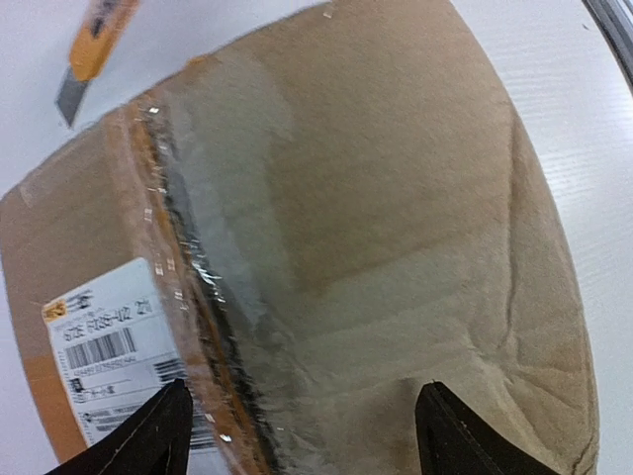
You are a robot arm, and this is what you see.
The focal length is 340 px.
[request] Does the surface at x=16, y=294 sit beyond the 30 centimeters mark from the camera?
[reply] no
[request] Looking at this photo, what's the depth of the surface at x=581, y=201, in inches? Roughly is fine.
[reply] roughly 6 inches
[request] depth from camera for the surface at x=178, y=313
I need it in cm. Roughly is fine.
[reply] roughly 11 centimeters
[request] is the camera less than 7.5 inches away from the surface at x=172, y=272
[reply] yes
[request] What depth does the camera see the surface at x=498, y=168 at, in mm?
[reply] roughly 98 millimeters
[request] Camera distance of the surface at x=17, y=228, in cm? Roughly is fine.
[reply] roughly 13 centimeters
